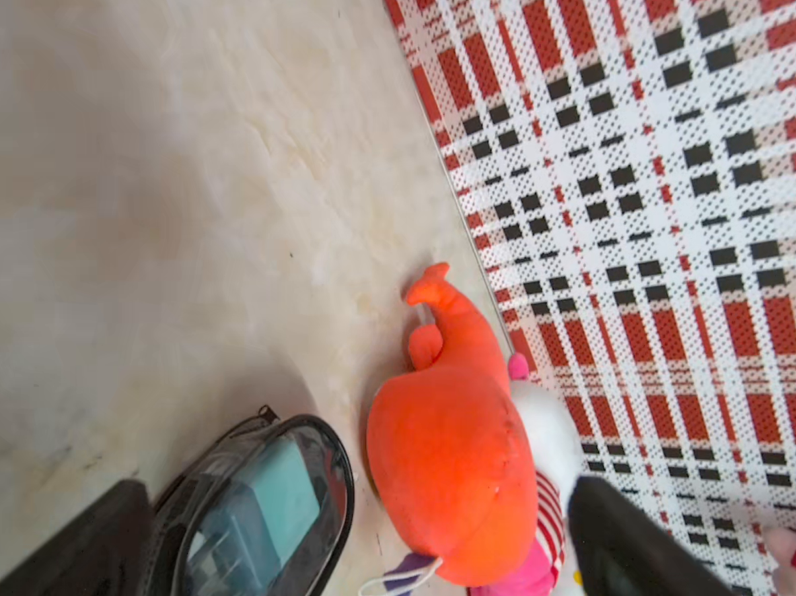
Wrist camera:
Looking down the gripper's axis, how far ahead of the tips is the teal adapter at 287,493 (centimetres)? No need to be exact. 7 cm
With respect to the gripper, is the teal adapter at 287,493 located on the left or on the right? left
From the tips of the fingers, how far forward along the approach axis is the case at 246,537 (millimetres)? 51 mm
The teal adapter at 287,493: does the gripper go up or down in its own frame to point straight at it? down
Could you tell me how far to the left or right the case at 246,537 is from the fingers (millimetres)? left by 45 mm
